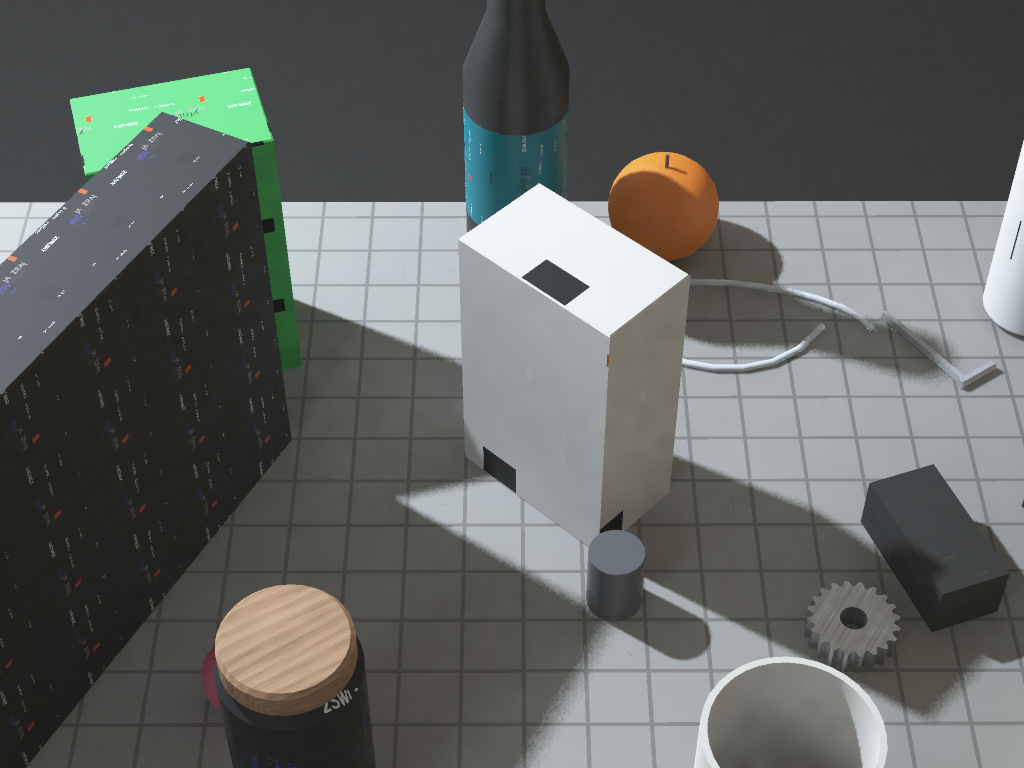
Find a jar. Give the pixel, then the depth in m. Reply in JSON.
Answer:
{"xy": [293, 682], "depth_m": 0.716}

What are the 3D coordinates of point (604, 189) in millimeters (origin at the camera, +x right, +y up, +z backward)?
(109, 229, -2111)

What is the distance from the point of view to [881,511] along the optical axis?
0.929m

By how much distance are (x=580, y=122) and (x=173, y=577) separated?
136.6 centimetres

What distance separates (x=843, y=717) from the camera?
770 millimetres

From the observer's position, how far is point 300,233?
1117mm

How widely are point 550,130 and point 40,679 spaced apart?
0.407 metres

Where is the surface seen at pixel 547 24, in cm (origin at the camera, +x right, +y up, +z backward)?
(1.9, 19.6, -97.6)

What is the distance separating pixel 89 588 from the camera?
0.850 meters

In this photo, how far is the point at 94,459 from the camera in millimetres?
814

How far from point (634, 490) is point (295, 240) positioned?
0.992ft

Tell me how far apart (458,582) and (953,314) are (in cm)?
35.2

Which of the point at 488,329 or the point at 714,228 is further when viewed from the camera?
the point at 714,228

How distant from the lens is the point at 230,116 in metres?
0.929

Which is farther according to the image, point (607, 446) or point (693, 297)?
point (693, 297)

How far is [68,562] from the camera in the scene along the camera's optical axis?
2.705ft

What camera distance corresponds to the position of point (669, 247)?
106.6 cm

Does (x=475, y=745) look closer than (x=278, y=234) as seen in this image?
Yes

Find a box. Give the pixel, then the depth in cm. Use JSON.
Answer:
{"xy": [570, 362], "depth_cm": 86.1}
